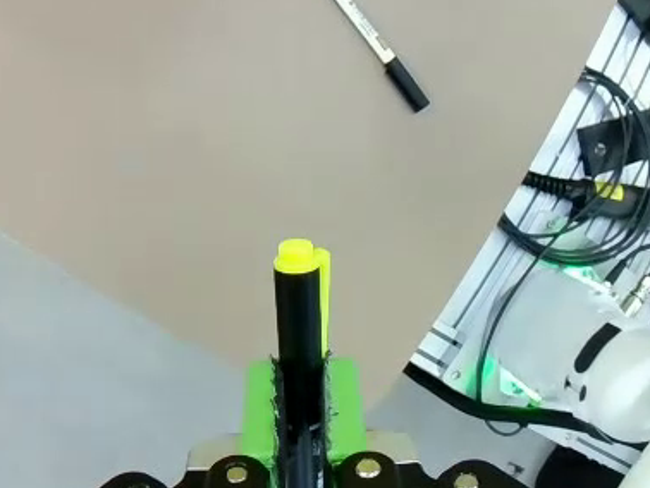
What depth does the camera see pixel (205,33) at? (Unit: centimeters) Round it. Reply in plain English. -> The depth of pixel (205,33) is 48 cm.
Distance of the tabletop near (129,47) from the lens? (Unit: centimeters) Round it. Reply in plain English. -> The range from the camera to the tabletop near (129,47) is 47 cm.
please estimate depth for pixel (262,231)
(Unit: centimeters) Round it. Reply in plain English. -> The distance from the camera to pixel (262,231) is 52 cm.
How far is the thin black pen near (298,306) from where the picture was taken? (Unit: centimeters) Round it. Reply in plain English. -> By my estimate, the thin black pen near (298,306) is 14 cm from the camera.
